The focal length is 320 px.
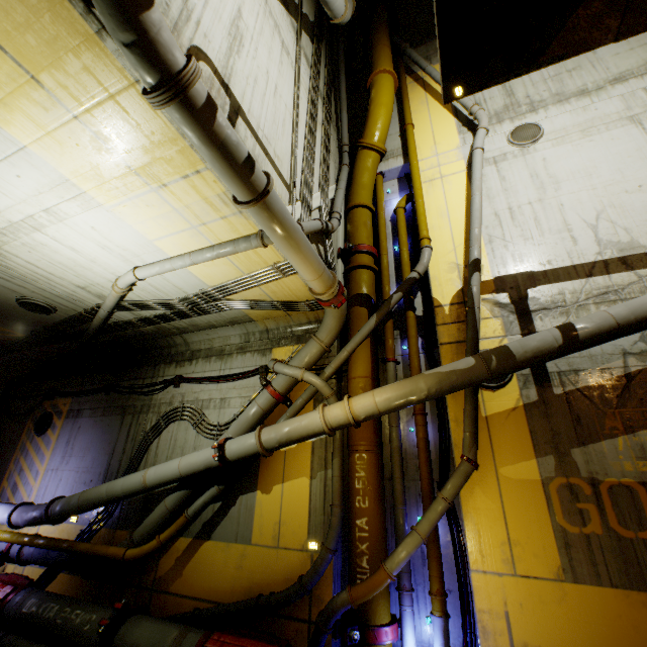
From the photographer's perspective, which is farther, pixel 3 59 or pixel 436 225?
pixel 436 225

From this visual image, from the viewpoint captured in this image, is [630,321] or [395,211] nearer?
[630,321]

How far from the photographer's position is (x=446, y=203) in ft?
28.4

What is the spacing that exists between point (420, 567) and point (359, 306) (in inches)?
213

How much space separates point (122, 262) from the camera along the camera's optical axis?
6.71 metres

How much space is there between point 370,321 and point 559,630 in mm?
5806

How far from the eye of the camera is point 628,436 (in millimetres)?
5277

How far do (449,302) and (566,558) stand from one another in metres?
4.85

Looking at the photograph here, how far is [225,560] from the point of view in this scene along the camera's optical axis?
22.8 feet

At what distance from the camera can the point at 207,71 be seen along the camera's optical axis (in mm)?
4539

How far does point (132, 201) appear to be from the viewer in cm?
523

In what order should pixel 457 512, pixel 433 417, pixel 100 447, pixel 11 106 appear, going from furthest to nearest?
1. pixel 100 447
2. pixel 433 417
3. pixel 457 512
4. pixel 11 106

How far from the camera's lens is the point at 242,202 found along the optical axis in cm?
444

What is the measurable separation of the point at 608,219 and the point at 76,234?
1063 centimetres

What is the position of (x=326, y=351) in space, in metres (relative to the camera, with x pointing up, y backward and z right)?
(-0.66, -7.62, 0.06)

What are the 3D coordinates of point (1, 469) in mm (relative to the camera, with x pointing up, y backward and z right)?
(-5073, -11234, -11182)

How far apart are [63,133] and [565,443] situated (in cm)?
891

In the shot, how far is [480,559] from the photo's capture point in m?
5.35

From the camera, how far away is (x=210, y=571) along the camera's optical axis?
275 inches

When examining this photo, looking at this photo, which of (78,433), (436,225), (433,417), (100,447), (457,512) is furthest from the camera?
(78,433)

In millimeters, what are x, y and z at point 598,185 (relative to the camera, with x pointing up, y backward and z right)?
(3086, -7234, 6161)

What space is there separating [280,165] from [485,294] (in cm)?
516

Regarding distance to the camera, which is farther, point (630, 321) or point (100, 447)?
point (100, 447)
